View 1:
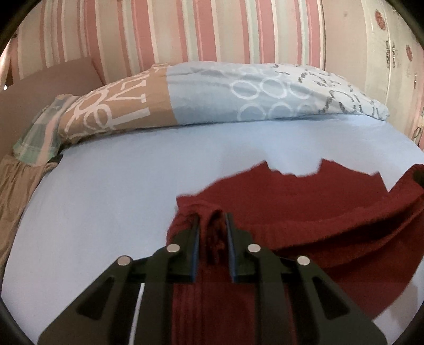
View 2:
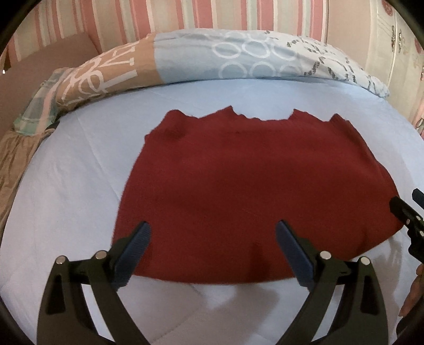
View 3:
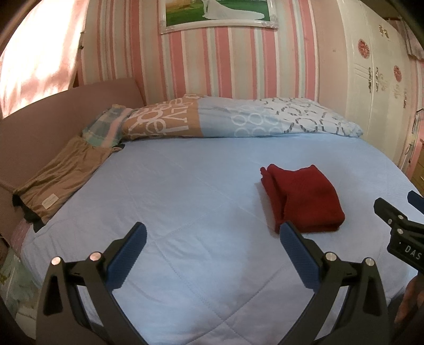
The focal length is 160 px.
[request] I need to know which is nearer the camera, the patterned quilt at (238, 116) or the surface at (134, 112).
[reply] The patterned quilt at (238, 116).
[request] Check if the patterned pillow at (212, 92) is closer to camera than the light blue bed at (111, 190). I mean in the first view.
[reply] No.
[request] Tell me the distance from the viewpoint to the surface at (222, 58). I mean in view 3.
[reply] 1.490 meters.
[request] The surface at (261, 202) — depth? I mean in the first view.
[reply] 0.232 meters.
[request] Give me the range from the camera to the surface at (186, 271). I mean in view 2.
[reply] 0.132 meters.
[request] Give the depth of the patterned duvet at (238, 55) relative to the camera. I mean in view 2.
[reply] 0.415 meters.
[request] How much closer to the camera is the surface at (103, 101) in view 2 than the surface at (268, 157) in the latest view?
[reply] 0.223 meters.
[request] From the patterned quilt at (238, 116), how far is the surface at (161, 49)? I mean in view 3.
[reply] 1.437 meters.
